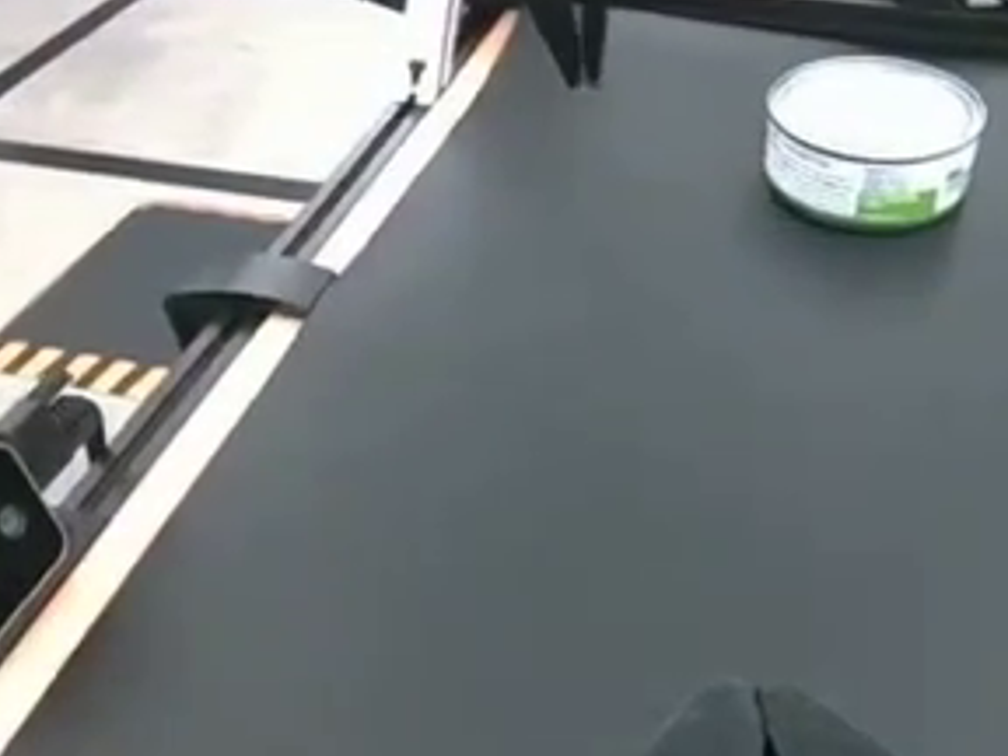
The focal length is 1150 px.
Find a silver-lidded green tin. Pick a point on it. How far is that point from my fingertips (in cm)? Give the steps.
Where the fingertips would meet: at (773, 726), depth ≈ 10.9 cm
Silver-lidded green tin: at (873, 117), depth ≈ 44.9 cm
Forward = object depth - fingertip depth = 44.9 - 10.9 = 34.0 cm
Right of the fingertips ≈ 7.2 cm
Down from the fingertips ≈ -18.1 cm
Straight-line distance = √(forward² + right² + down²) = √(34.0² + 7.2² + (-18.1)²) = 39.2 cm
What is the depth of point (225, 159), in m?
2.187
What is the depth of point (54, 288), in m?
1.864
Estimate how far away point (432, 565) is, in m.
0.334
